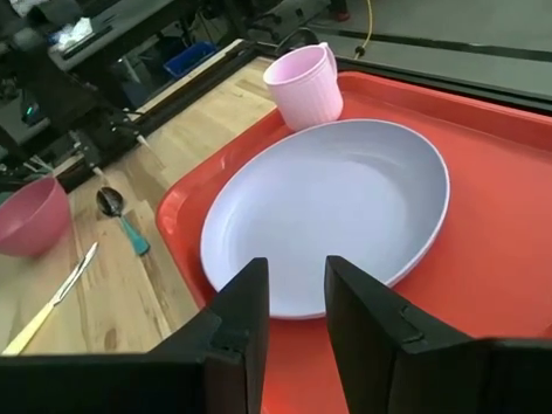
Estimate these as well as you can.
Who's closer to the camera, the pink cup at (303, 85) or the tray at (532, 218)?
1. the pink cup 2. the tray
2
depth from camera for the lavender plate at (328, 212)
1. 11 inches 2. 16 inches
2
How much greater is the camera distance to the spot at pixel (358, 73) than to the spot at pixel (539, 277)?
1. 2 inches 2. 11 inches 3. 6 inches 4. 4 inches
2
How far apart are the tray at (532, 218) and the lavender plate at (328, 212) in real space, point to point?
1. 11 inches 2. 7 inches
2
